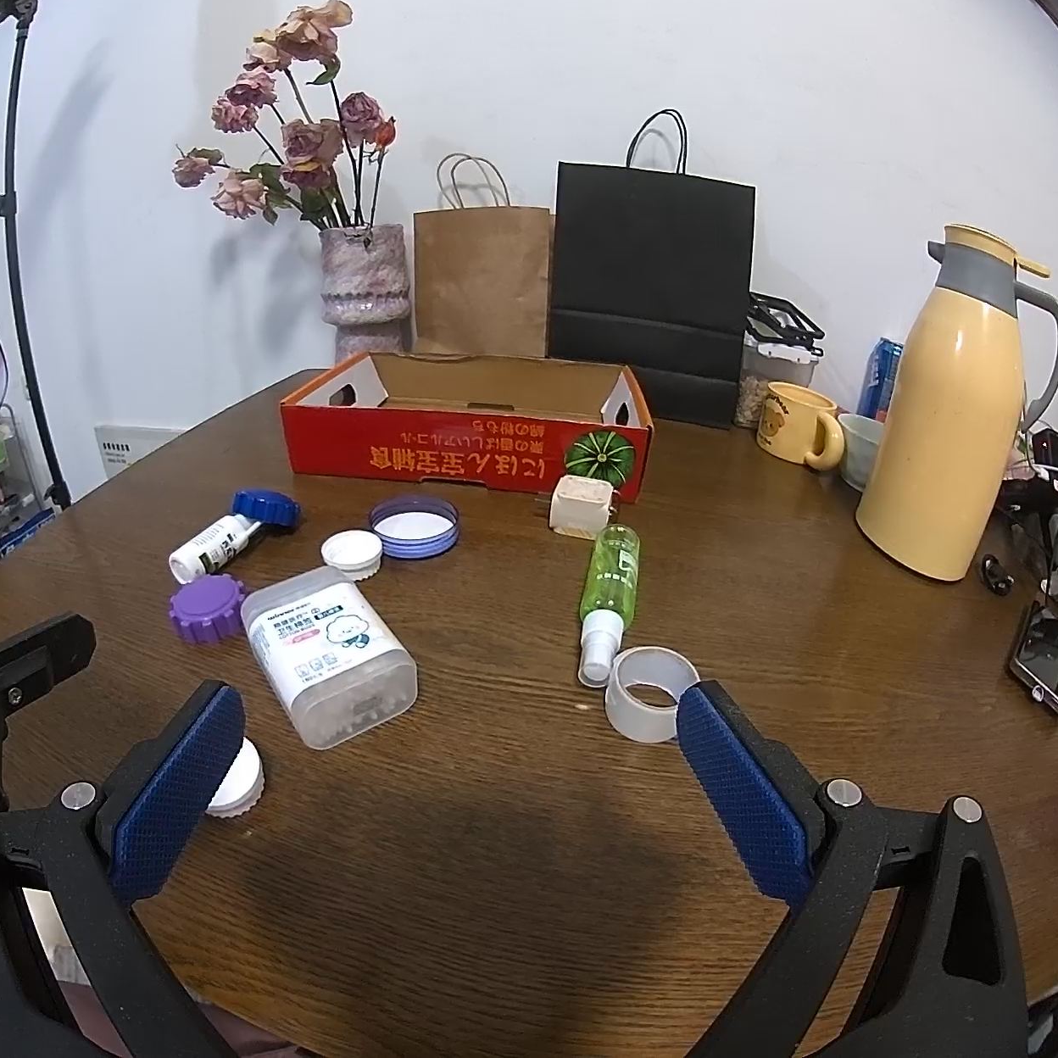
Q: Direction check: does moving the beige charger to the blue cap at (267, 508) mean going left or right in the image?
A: left
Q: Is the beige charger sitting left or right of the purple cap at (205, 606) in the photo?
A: right
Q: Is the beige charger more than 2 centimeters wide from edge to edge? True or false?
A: True.
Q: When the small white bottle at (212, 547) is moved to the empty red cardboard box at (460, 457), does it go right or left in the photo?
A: right
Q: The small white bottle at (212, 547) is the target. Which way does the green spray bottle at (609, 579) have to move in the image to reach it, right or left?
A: left
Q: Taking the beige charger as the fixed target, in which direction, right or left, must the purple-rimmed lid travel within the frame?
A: right
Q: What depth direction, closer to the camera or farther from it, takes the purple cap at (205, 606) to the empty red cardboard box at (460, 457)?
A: farther
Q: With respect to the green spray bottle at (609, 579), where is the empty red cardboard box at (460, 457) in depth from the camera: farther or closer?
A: farther
